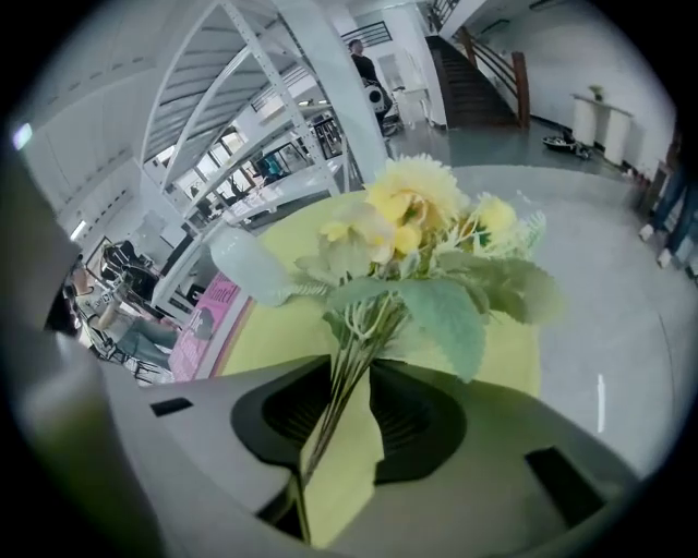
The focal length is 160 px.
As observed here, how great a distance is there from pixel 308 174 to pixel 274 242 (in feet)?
3.443

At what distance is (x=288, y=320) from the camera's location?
218 millimetres

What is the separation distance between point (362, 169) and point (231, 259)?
4.309ft

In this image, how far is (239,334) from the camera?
8.85 inches

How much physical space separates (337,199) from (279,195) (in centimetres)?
89.4

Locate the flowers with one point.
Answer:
(419,218)

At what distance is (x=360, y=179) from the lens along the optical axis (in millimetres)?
1269

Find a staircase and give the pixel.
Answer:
(473,76)

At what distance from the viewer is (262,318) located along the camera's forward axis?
235 mm

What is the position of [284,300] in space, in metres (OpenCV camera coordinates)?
(-0.099, 0.038, 0.233)

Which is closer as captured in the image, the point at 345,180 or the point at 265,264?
the point at 265,264

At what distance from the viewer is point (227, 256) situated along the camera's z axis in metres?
0.167

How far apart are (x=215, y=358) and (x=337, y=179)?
1122 millimetres

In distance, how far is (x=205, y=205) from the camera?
4.014m

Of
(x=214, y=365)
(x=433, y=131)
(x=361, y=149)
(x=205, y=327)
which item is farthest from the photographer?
(x=433, y=131)

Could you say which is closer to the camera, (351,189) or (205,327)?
(205,327)

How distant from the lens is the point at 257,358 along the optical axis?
0.636 feet

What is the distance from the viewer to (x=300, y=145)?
4.416 meters

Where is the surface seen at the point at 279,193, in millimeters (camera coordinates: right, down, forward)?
(-542, -627, 1128)
